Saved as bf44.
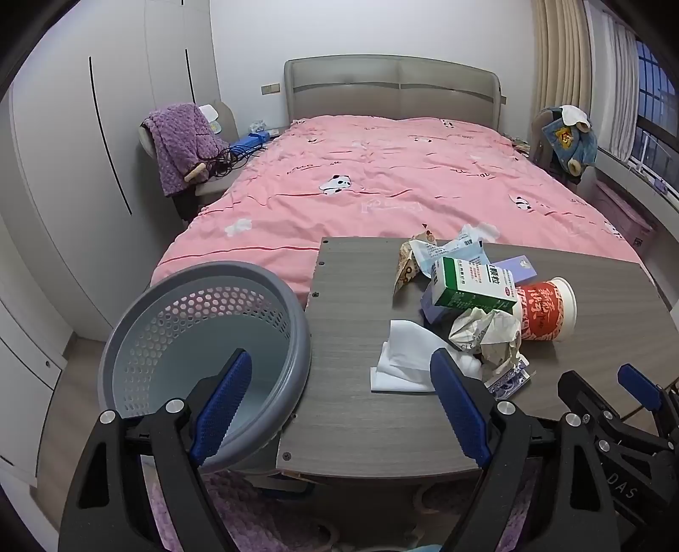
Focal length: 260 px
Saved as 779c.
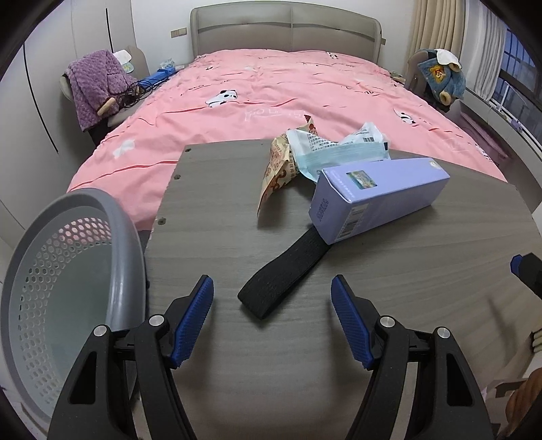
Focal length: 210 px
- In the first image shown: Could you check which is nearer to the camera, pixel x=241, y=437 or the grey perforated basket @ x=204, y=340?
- Looks like pixel x=241, y=437.
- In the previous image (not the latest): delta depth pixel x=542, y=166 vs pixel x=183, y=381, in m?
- Approximately 0.951 metres.
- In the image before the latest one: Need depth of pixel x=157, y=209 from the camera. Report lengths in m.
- 1.245 metres from the camera.
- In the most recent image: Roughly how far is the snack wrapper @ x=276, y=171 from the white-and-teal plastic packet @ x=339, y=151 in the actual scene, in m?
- Around 0.056 metres, point to point.
